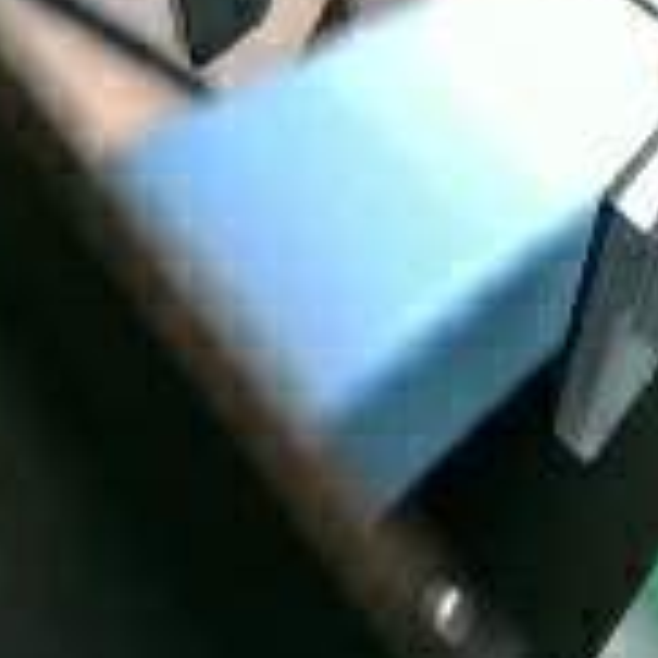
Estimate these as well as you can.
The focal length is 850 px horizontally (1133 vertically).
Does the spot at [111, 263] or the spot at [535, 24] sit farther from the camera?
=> the spot at [535, 24]
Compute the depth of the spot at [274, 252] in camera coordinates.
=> It's roughly 115 mm from the lens.
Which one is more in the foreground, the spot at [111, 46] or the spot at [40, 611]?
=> That would be the spot at [40, 611].
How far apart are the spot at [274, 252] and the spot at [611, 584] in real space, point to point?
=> Somewhere around 93 mm.
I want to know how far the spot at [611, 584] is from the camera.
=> The depth is 165 mm.
